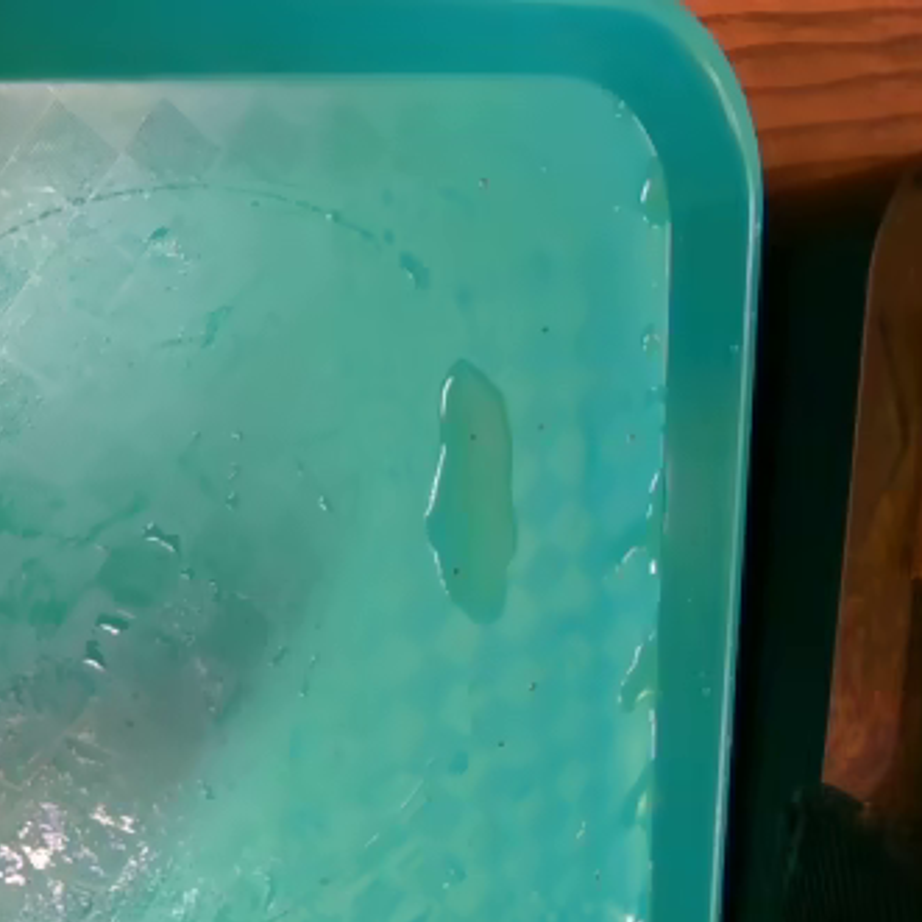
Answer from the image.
Judging from the image, the long puddle is about 60 millimetres long.
